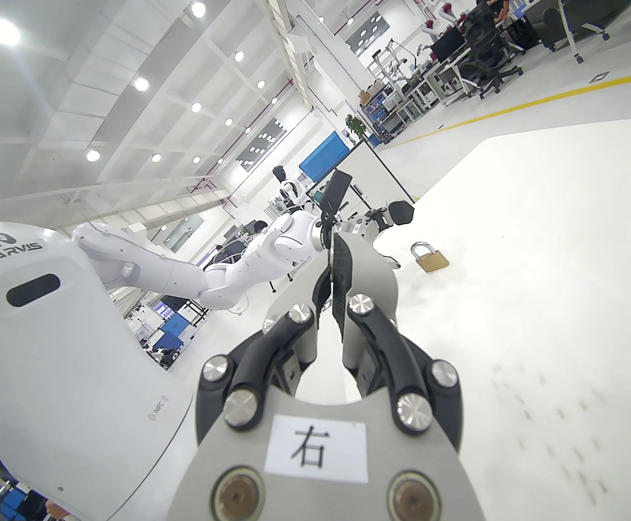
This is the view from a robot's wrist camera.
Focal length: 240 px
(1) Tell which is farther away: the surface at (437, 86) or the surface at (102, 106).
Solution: the surface at (437, 86)
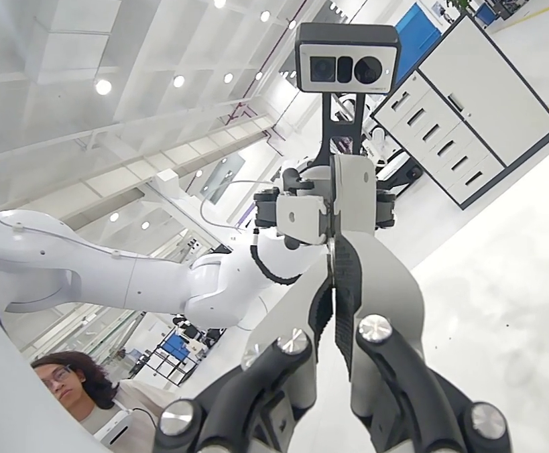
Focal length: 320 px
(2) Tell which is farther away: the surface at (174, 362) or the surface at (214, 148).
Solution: the surface at (214, 148)
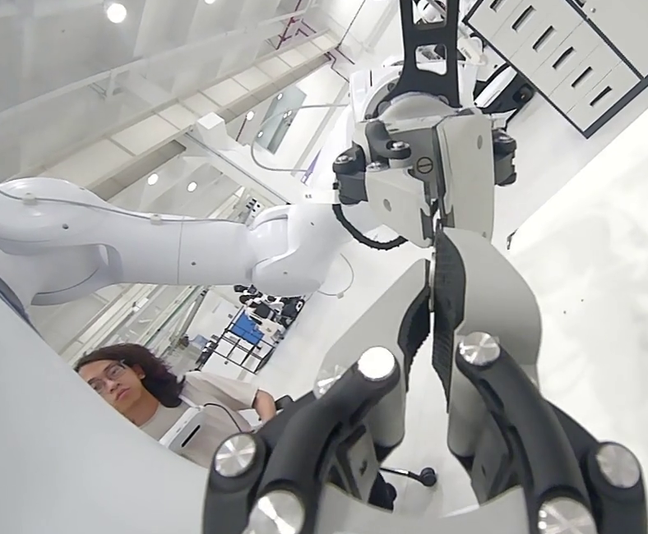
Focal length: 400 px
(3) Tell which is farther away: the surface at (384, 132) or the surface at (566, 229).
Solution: the surface at (566, 229)
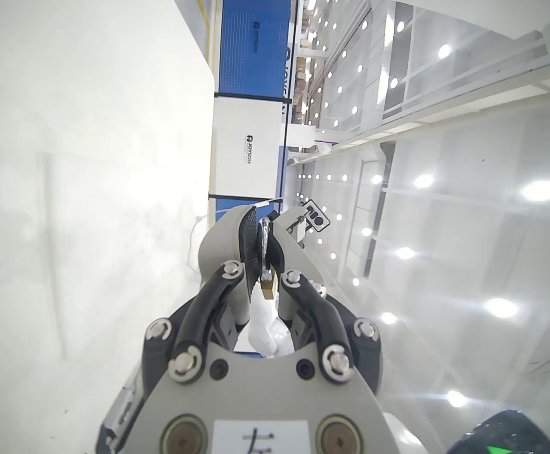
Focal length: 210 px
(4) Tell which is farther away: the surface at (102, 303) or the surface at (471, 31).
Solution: the surface at (471, 31)
